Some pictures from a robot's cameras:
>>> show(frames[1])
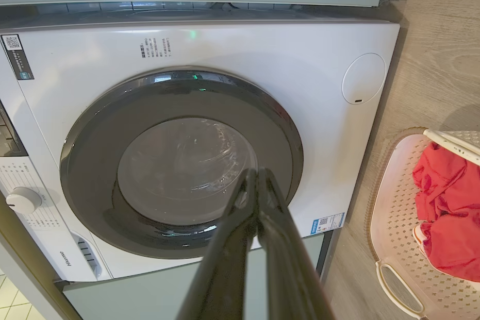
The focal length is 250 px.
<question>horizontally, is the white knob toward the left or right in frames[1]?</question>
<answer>left</answer>
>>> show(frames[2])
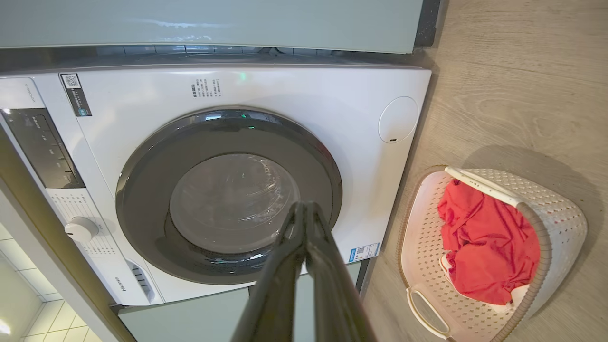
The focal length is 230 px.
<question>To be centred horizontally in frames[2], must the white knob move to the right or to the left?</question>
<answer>right</answer>
